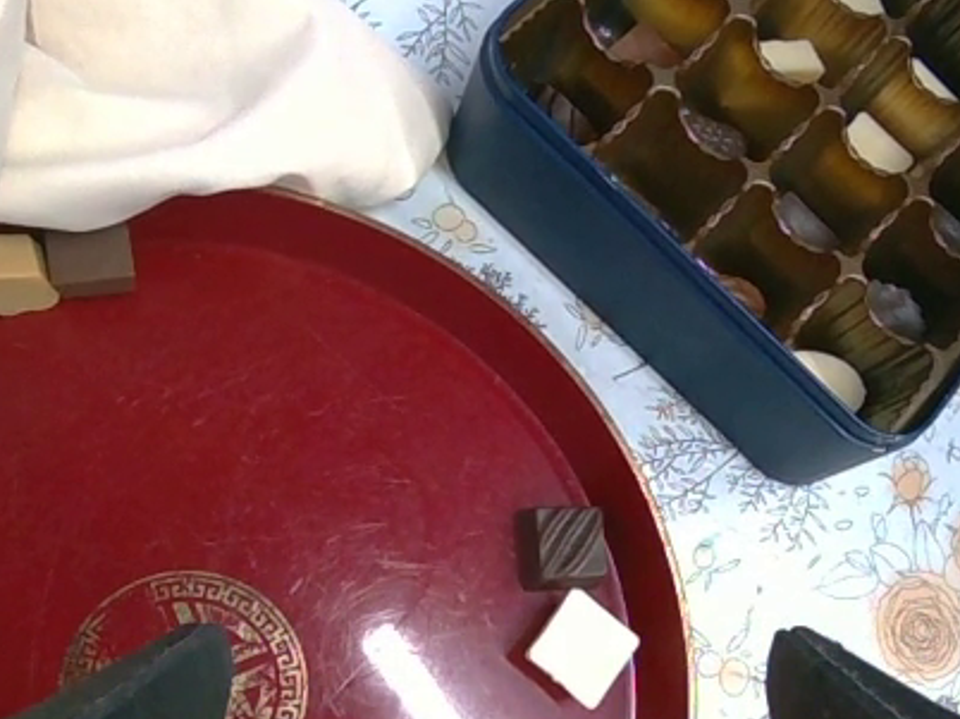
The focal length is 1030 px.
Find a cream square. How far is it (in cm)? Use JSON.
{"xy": [581, 650], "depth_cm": 31.5}
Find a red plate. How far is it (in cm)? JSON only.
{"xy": [244, 447], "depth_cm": 31.5}
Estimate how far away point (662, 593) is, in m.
0.322
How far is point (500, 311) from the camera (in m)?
0.323
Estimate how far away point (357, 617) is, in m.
0.315
